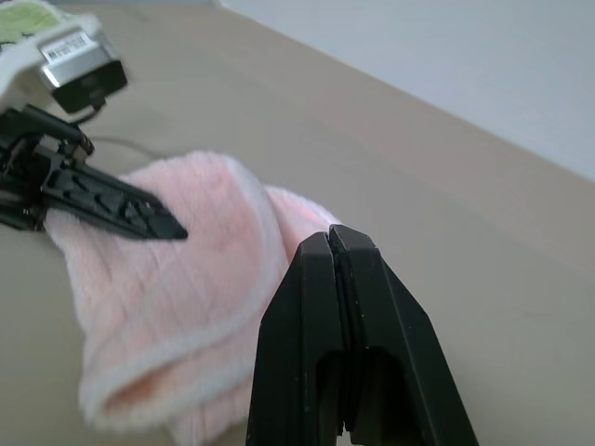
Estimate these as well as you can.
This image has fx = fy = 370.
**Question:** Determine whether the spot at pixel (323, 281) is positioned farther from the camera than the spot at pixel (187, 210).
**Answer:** No.

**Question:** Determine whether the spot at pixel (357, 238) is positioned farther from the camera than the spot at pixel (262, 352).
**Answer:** Yes.

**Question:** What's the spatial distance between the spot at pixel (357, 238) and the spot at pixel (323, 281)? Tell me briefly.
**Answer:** Around 1.7 centimetres.

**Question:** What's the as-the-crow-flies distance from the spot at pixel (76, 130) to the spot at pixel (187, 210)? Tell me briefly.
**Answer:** Close to 6.8 centimetres.

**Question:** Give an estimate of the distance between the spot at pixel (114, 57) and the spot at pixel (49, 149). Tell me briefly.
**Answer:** 5.7 centimetres

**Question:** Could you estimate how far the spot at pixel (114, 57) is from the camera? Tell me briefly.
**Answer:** The camera is 18.6 centimetres from the spot at pixel (114, 57).

